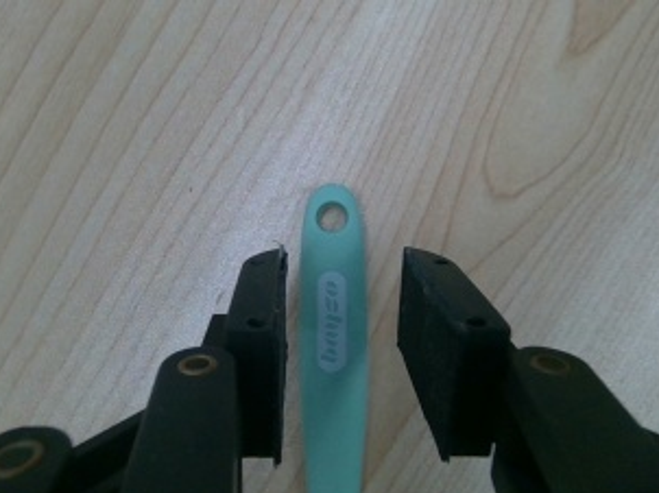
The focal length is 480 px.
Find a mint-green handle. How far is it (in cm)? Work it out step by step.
Pixel: (334, 310)
Endpoints: (300, 354), (365, 354)
Size in pixels = 365 - 300 = 65 px
Real size ~ 1.7 cm
Depth = focal length * real size / size in pixels = 480 * 1.7 / 65 = 12.6 cm
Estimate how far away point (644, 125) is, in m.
0.12
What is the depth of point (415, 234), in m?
0.12
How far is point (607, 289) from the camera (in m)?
0.12
